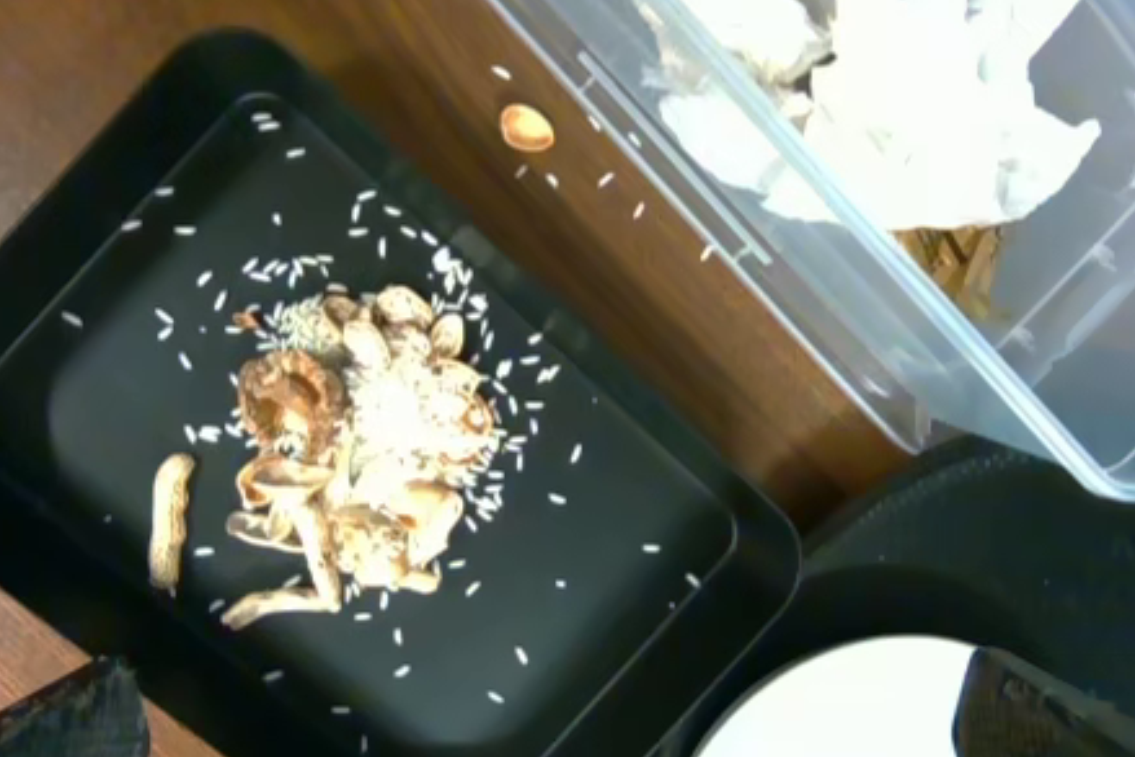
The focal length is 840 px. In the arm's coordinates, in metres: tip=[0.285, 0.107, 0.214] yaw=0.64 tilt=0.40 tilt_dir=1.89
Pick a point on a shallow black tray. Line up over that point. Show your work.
Shallow black tray: pixel (24, 412)
Spot straight below the gripper: (479, 447)
Gap right in the image ≈ -0.160 m
Gap up in the image ≈ 0.013 m
Image right, in the arm's axes = (cos(yaw), sin(yaw)) = (cos(0.64), sin(0.64)) = (0.802, 0.597)
Image up, in the arm's axes = (-sin(yaw), cos(yaw)) = (-0.597, 0.802)
Move = gap right × image right + gap up × image up = -0.160 × (0.802, 0.597) + 0.013 × (-0.597, 0.802) = (-0.136, -0.085) m
Goal = tip + move = (0.285, 0.107) + (-0.136, -0.085) = (0.149, 0.022) m
Distance to move = √((-0.136)² + (-0.085)²) = 0.160 m
Lined up before moving (within 0.02 m)? 0.160 ≥ 0.02, so no
